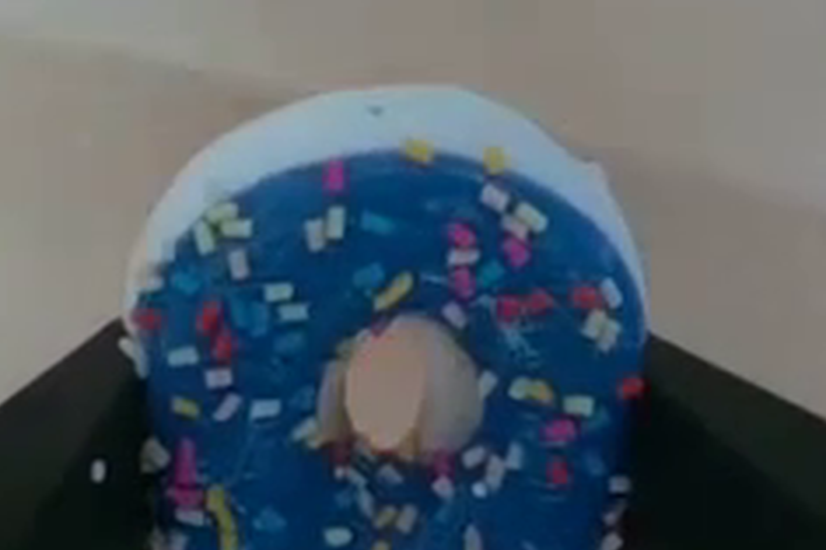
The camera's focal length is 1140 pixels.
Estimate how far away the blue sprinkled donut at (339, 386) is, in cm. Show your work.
True size ≈ 3.9 cm
Endpoints: (152, 414), (643, 342)
Size in pixels = √((643 − 152)² + (414 − 342)²) = 496 px
Distance from the camera = focal length × true size ÷ size in pixels = 1140 × 3.9 ÷ 496 = 9.0 cm
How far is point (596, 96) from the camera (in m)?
0.126
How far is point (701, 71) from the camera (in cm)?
12.4
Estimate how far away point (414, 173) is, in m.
0.085
